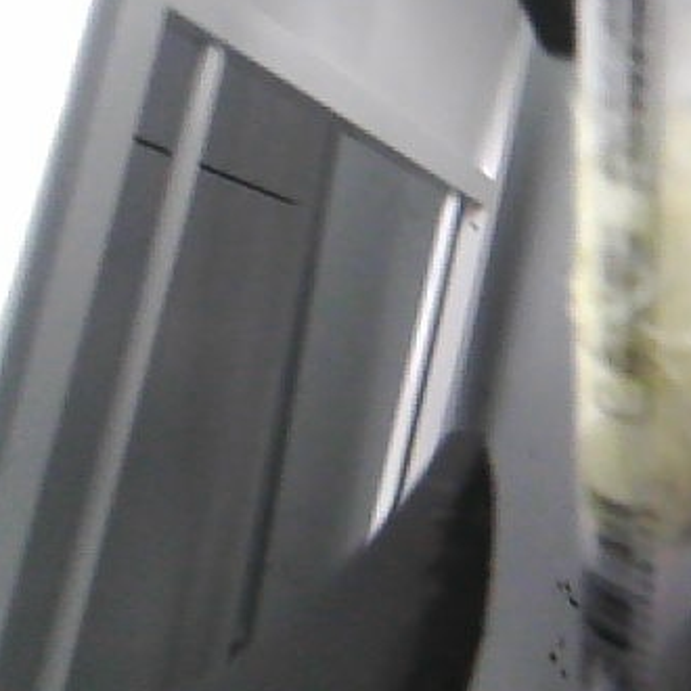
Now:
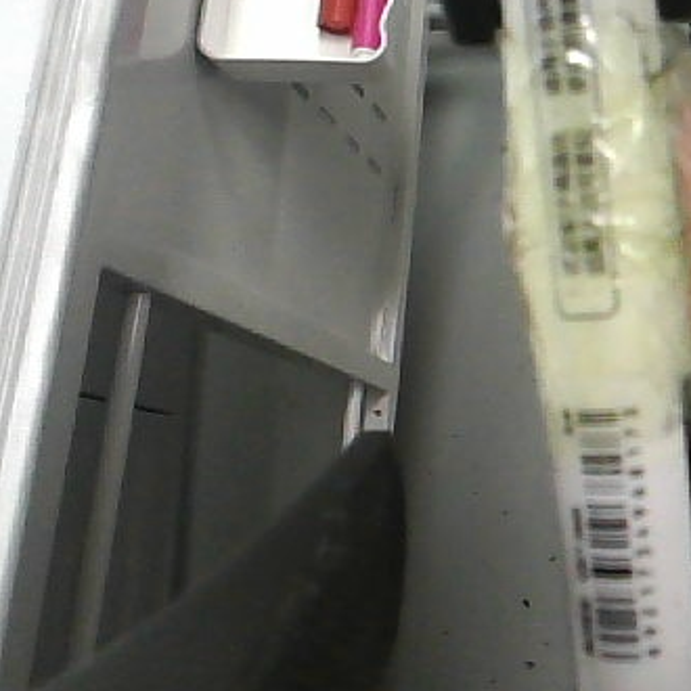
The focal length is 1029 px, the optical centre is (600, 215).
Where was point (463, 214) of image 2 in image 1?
hidden
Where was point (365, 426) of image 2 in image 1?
[459, 236]
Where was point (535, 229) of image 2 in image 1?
moved
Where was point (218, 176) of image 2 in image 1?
out of view
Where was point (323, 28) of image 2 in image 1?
out of view
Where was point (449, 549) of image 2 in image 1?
[544, 377]
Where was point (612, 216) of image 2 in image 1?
moved
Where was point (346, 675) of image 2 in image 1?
on the gripper
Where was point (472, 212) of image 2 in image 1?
hidden
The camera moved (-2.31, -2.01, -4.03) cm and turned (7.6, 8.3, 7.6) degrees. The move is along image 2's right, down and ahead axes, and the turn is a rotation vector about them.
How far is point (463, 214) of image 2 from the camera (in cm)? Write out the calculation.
Match in image 1: hidden, so can't triangulate
Depth ≈ 117.2 cm
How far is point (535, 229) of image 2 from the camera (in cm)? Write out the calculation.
Match in image 1: it moved, so can't triangulate
Depth ≈ 9.8 cm
